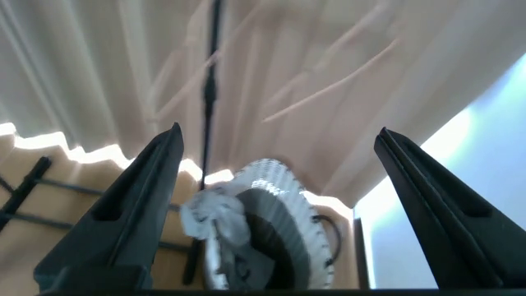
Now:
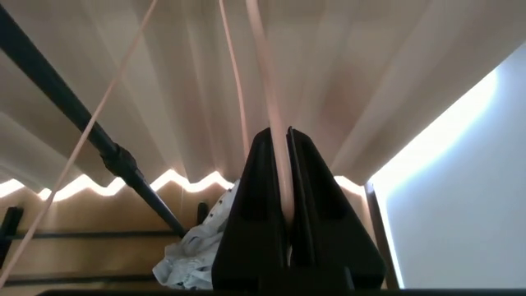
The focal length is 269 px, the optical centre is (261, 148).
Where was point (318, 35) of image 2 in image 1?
[338, 62]
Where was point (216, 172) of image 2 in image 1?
[228, 170]
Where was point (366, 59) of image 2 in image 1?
[370, 89]
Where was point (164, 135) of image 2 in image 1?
[197, 120]
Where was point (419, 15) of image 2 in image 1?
[411, 60]
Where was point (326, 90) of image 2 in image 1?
[335, 110]
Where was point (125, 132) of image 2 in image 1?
[169, 108]
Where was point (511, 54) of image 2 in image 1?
[475, 104]
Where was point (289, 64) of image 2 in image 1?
[312, 80]
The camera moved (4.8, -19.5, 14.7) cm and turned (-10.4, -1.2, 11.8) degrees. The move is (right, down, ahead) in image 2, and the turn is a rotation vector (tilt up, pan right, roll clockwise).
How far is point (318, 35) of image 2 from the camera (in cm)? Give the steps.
Match in image 1: (338, 62)
Lens distortion: small
With the camera's turn undone = (338, 62) rotated by (10.4, 1.2, -11.8) degrees = (325, -13)
Shift in y = -13 − 35 = -48 px
Pixels from centre = -13 − 148 = -161 px
Depth = (focal length × move down − pixels from centre × move ahead) ÷ shift = (269 × (-19.5) − (-161) × 14.7) ÷ (-48) = (-5245.5 − (-2366.7)) ÷ (-48) = -2878.8 ÷ (-48) = 60.0 cm
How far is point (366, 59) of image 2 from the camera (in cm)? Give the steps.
Match in image 1: (370, 89)
Lens distortion: small
With the camera's turn undone = (370, 89) rotated by (10.4, 1.2, -11.8) degrees = (363, 11)
Shift in y = 11 − 59 = -48 px
Pixels from centre = 11 − 148 = -137 px
Depth = (focal length × move down − pixels from centre × move ahead) ÷ shift = (269 × (-19.5) − (-137) × 14.7) ÷ (-48) = (-5245.5 − (-2013.9)) ÷ (-48) = -3231.6 ÷ (-48) = 67.3 cm
